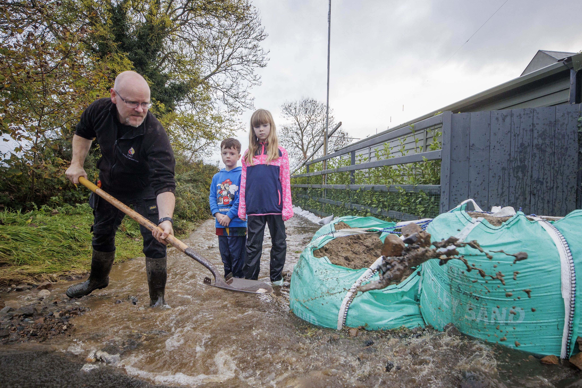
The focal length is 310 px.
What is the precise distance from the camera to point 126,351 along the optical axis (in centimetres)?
162

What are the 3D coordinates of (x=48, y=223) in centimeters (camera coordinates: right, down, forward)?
(-315, 38, 398)

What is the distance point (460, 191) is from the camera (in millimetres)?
3230

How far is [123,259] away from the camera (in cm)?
393

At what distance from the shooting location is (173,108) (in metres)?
12.4

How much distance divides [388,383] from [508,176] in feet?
9.34

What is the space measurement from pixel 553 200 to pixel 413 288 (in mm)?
2423

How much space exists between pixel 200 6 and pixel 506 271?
1435 centimetres

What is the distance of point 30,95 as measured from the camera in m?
3.52

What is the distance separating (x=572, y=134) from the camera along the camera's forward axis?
3158mm

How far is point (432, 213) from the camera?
3551 millimetres

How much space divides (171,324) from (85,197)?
4.99 meters

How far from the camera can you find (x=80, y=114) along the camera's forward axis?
4.33 meters

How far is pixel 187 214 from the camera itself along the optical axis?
25.2ft

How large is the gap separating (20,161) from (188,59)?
33.1 feet

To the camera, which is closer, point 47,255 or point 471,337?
point 471,337

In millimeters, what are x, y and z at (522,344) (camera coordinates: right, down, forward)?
(1085, 704, 1435)

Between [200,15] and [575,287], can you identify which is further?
[200,15]

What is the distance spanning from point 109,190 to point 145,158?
0.44 meters

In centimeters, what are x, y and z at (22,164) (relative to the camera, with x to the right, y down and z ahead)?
(-333, -37, 380)

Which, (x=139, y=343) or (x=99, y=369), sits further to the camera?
(x=139, y=343)

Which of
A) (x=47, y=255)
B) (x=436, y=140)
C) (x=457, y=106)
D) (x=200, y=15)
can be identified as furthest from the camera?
(x=200, y=15)

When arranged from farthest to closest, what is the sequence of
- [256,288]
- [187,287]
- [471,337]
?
1. [187,287]
2. [256,288]
3. [471,337]
